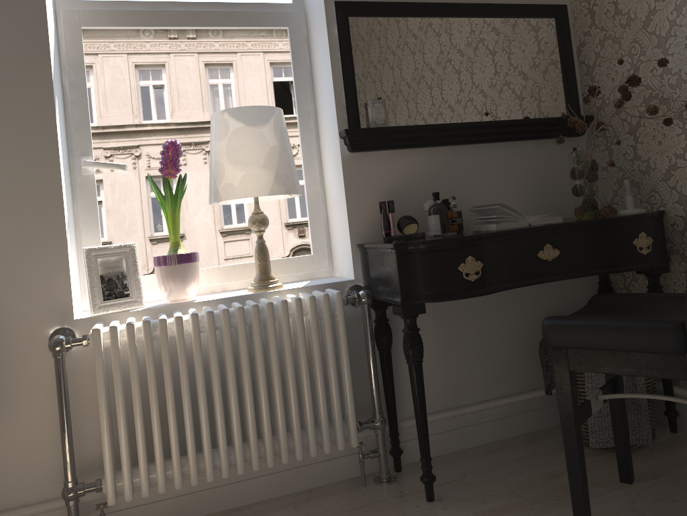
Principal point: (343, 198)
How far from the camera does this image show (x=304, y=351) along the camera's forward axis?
1937mm

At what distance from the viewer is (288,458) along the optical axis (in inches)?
74.7

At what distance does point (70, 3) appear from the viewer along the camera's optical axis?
2.20 m

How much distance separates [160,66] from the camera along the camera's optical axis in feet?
7.45

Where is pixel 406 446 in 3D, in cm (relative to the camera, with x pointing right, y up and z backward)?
(23, -91, -218)

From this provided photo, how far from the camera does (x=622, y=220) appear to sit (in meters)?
2.06

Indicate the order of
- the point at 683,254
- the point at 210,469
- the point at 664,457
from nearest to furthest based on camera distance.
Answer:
the point at 210,469 < the point at 664,457 < the point at 683,254

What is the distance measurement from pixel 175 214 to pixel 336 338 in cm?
71

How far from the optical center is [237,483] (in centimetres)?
198

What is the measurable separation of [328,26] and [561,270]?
3.98ft

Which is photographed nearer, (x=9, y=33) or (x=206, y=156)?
(x=9, y=33)

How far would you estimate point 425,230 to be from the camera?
2286 mm

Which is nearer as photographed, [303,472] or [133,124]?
[303,472]

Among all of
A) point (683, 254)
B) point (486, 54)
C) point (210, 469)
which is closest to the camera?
point (210, 469)

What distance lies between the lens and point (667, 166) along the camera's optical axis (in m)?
2.18

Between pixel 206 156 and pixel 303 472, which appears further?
pixel 206 156

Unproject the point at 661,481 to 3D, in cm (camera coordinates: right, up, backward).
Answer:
(99, -88, -184)

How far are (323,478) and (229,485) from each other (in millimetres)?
324

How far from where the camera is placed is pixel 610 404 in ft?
6.14

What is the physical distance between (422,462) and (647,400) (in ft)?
2.67

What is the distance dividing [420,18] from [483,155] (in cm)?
60

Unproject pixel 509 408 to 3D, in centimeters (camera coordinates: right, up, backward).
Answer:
(65, -83, -233)

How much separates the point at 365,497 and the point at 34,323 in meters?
1.20
